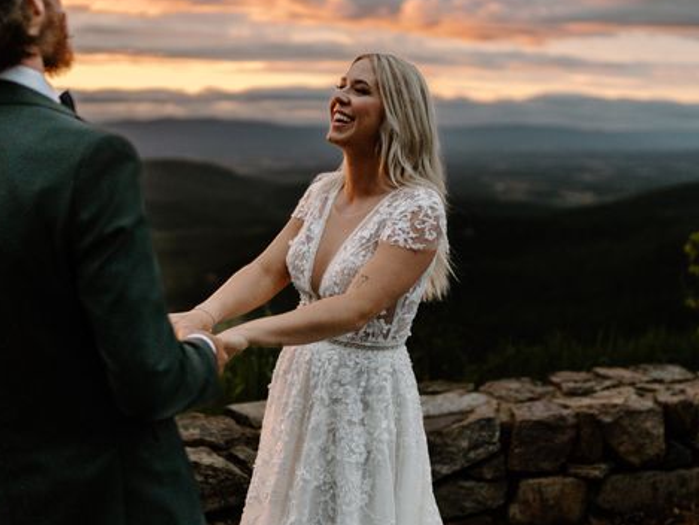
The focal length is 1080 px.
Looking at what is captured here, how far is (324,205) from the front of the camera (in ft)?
11.7

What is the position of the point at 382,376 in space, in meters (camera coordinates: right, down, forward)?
(0.10, 0.36, 3.41)

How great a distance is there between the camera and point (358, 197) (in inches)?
137

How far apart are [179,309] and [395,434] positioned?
13.5 feet

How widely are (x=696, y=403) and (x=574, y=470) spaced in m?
0.72

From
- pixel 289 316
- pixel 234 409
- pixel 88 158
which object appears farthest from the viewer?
pixel 234 409

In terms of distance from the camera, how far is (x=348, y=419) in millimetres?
3382

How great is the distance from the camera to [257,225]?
357 inches

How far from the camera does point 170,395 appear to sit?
6.12 feet

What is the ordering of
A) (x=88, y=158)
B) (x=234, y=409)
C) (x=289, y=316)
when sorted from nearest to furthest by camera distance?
1. (x=88, y=158)
2. (x=289, y=316)
3. (x=234, y=409)

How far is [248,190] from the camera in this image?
30.5 feet

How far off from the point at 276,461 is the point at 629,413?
92.2 inches

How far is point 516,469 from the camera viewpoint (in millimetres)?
5073

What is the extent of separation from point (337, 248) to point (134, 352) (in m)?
1.66

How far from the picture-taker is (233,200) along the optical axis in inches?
363

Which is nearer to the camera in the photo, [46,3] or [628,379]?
[46,3]

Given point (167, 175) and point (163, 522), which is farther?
point (167, 175)

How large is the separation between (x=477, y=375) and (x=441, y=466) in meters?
1.00

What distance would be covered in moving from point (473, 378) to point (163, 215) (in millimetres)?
3895

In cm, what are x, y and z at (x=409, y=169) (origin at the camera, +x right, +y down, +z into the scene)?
(18, -29, 331)

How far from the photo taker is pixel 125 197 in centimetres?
179

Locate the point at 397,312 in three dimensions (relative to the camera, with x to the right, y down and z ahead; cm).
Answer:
(15, 16, 339)

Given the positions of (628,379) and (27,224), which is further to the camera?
(628,379)
